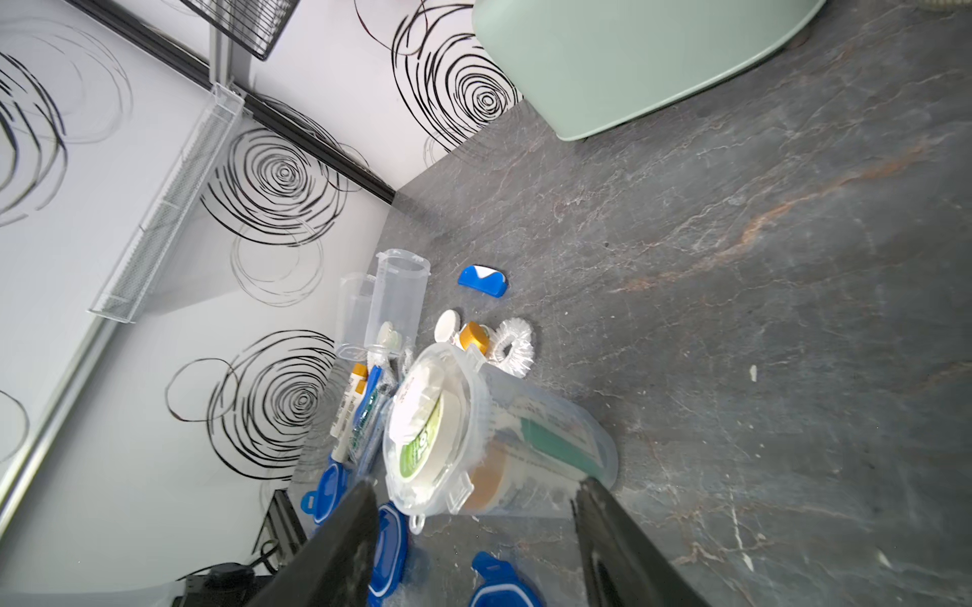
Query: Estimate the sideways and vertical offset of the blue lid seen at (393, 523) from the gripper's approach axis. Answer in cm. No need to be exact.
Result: Left 10 cm / down 29 cm.
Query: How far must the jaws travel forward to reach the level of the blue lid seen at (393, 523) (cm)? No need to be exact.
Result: About 18 cm.
